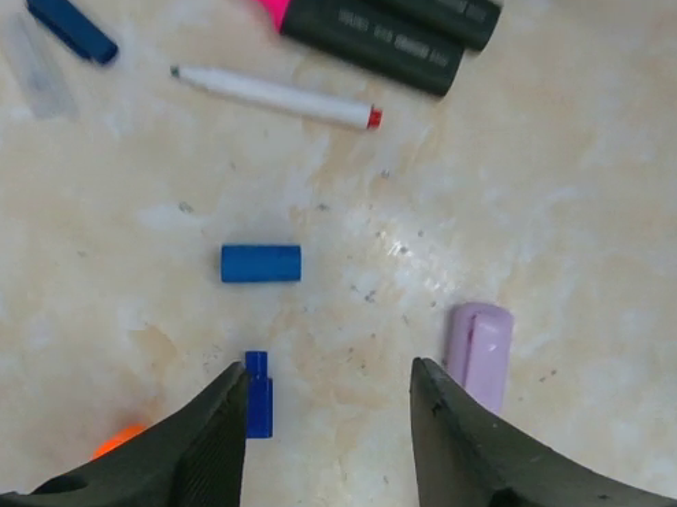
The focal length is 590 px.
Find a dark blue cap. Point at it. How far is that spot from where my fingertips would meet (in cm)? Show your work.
Where the fingertips would meet: pixel (333, 374), depth ~ 14.9 cm
Dark blue cap: pixel (256, 263), depth ~ 23.1 cm
Ahead = object depth - fingertip depth = 23.1 - 14.9 = 8.2 cm
Right of the fingertips ~ -3.0 cm
Down from the fingertips ~ -3.2 cm
Distance = sqrt(ahead**2 + right**2 + down**2) = sqrt(8.2**2 + (-3.0)**2 + (-3.2)**2) = 9.3 cm
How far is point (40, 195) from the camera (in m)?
0.234
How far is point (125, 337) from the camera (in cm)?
23.4
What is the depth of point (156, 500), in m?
0.069
